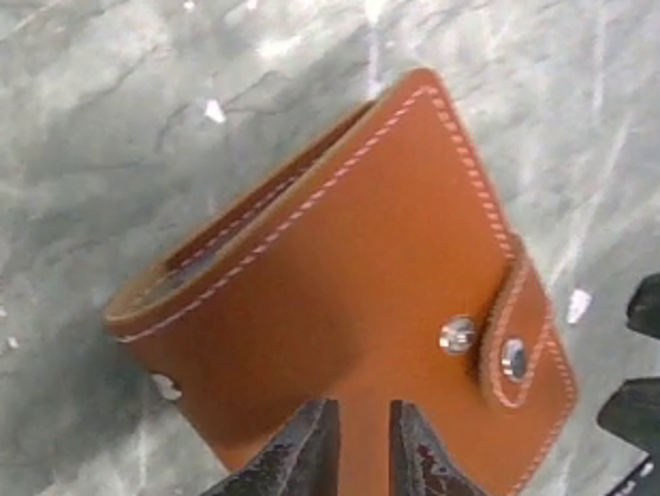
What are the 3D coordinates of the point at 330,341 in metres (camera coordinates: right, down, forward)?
(0.000, 0.018, 0.158)

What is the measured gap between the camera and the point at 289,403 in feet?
0.518

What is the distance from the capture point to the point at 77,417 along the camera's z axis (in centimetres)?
15.4

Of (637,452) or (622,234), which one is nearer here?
(622,234)

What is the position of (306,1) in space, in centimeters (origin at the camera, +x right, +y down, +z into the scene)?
(-0.4, -4.7, 16.7)

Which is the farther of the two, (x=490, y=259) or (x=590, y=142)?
(x=590, y=142)

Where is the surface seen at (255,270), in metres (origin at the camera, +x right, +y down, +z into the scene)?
(-0.013, 0.004, 0.145)

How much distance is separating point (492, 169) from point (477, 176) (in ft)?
0.123

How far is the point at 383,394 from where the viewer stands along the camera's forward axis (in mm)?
169

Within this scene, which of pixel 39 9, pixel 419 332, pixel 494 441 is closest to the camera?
pixel 39 9

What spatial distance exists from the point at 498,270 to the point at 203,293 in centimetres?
7.0

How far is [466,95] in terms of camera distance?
0.641ft

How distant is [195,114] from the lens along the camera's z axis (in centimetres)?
15.8

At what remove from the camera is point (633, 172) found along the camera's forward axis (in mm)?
239

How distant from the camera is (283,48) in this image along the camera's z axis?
0.544ft

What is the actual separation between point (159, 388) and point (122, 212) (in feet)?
0.114

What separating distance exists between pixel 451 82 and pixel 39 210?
0.312 feet

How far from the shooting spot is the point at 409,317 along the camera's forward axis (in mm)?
168

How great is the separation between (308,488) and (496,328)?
0.270 ft

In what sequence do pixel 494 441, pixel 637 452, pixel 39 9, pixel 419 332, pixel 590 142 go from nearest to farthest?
pixel 39 9, pixel 419 332, pixel 494 441, pixel 590 142, pixel 637 452

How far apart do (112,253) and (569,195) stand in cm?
12.6

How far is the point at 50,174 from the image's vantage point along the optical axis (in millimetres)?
145

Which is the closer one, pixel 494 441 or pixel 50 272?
pixel 50 272
